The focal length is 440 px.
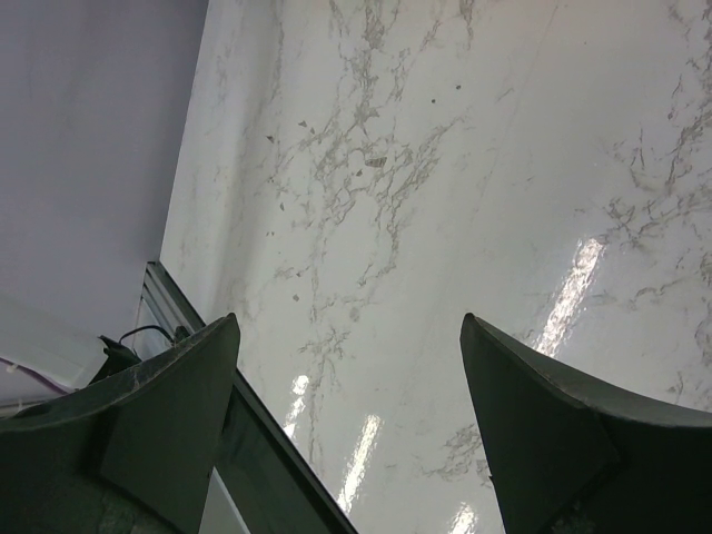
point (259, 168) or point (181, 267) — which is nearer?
point (259, 168)

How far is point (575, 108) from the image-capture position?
9.96 inches

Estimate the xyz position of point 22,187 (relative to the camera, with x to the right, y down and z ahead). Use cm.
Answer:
(-50.9, -12.4, 66.1)

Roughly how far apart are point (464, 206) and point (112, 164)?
64.8cm

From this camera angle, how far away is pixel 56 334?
486 millimetres

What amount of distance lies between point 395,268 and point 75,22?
0.618 metres

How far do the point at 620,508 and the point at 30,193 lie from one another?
2.716ft

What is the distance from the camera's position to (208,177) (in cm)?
63.5

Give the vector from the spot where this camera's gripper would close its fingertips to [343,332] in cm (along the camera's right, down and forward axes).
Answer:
(-0.8, 3.8, 25.2)

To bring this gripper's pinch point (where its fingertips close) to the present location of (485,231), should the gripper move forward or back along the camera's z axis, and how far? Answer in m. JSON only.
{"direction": "forward", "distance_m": 0.145}

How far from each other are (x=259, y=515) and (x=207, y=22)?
69.2 centimetres

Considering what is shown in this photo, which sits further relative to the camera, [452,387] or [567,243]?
[452,387]

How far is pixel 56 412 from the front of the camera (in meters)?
0.074

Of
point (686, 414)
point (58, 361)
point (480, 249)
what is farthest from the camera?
point (58, 361)

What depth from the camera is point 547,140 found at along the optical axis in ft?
0.868

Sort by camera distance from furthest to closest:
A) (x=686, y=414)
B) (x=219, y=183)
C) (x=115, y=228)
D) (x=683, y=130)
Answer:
1. (x=115, y=228)
2. (x=219, y=183)
3. (x=683, y=130)
4. (x=686, y=414)

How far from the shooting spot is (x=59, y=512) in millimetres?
62

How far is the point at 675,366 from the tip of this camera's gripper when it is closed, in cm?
17.5

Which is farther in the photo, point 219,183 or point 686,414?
point 219,183

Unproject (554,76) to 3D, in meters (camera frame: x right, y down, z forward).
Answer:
(0.123, -0.117, 0.263)

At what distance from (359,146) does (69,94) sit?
526 millimetres

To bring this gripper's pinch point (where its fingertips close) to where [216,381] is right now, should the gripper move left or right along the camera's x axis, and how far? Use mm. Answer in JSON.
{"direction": "left", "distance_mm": 38}

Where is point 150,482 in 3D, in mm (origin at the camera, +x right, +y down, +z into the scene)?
(-40, 43, 86)

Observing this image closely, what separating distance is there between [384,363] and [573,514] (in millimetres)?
287

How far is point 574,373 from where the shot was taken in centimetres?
9.5

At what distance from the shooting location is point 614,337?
9.20 inches

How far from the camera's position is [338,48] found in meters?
0.420
